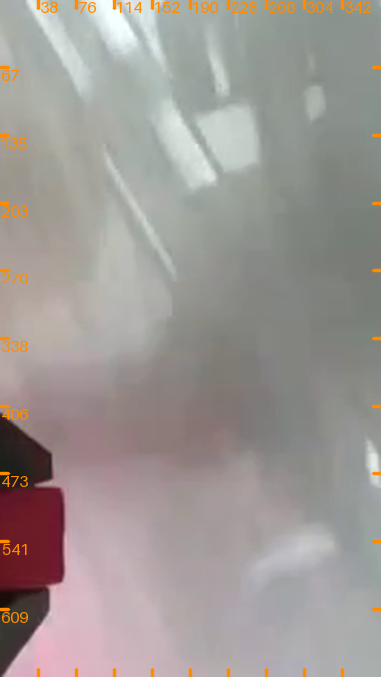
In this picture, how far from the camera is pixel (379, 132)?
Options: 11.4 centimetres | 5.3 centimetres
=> 11.4 centimetres
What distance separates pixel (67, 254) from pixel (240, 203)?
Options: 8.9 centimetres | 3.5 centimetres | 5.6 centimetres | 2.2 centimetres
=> 3.5 centimetres
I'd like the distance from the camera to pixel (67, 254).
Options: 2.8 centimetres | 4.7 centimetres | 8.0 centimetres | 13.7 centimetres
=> 13.7 centimetres
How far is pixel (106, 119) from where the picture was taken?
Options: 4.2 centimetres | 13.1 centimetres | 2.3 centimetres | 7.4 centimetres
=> 13.1 centimetres
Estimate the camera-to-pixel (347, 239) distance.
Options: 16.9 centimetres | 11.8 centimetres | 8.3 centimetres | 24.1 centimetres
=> 11.8 centimetres
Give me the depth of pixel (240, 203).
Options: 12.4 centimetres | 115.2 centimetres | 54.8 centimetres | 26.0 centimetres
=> 12.4 centimetres
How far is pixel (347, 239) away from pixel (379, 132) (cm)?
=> 1.6 centimetres
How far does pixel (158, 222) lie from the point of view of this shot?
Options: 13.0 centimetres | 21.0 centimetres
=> 13.0 centimetres
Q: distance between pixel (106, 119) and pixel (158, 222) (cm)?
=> 2.0 centimetres
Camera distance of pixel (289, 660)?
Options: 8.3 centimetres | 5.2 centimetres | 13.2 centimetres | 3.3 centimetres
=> 13.2 centimetres
